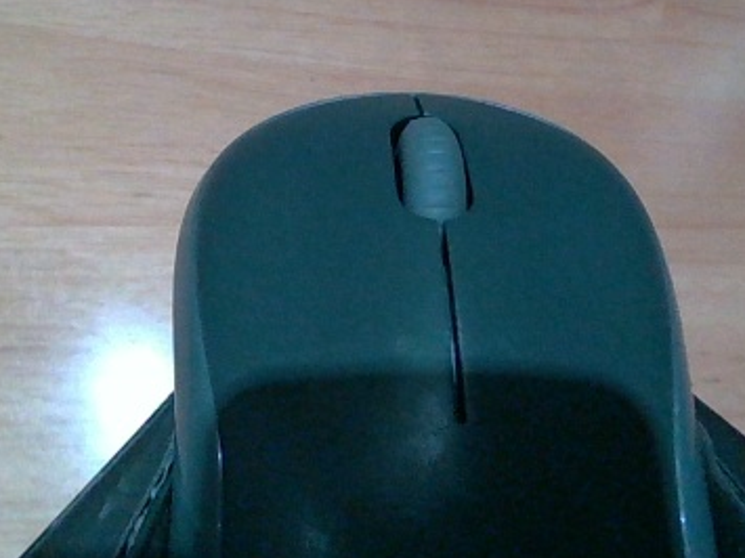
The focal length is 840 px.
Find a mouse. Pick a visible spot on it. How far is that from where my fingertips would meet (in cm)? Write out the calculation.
Where the fingertips would meet: pixel (418, 413), depth ≈ 10.0 cm
Mouse: pixel (443, 514), depth ≈ 7.3 cm
Forward = object depth - fingertip depth = 7.3 - 10.0 = -2.7 cm
Right of the fingertips ≈ 0.0 cm
Down from the fingertips ≈ 0.3 cm
Distance = √(forward² + right² + down²) = √((-2.7)² + 0.0² + 0.3²) = 2.7 cm
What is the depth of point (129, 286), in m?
0.148
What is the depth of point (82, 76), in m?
0.173
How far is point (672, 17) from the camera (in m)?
0.210
